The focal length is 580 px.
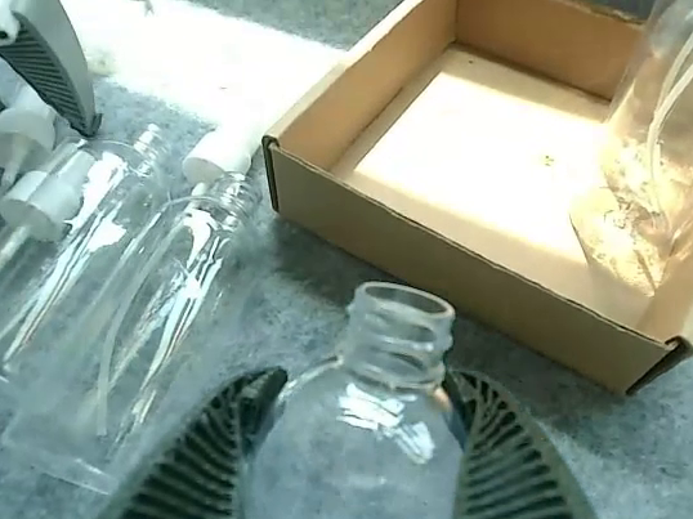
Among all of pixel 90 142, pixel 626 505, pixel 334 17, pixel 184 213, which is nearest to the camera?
pixel 626 505

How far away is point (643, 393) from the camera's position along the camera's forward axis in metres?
0.193

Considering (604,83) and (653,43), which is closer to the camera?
(653,43)

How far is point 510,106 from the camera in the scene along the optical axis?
27.7cm

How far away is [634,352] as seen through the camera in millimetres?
170

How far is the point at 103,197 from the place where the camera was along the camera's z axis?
0.241 meters

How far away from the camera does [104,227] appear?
0.233 m

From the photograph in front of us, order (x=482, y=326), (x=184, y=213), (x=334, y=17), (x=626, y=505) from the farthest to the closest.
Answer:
(x=334, y=17) > (x=184, y=213) > (x=482, y=326) > (x=626, y=505)

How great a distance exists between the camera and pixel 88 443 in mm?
185

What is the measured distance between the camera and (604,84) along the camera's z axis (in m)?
0.276

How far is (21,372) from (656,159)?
0.261m

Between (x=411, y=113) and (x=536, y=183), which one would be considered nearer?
(x=536, y=183)

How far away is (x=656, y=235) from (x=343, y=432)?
17.8 cm

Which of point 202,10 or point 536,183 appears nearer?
point 536,183

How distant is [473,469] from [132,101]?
246 millimetres

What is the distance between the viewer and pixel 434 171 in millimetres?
251

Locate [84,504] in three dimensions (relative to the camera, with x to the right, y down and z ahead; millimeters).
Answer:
(-77, 72, 175)

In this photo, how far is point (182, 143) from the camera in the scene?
263 millimetres

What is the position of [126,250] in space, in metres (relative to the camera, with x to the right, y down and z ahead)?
(-0.083, -0.003, 0.227)

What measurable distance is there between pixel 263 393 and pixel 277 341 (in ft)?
0.302

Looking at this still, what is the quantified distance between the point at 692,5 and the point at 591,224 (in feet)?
0.281

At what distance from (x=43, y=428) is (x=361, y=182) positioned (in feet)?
0.477

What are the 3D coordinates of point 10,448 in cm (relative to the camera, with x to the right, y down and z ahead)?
(-10.3, 5.9, 18.5)
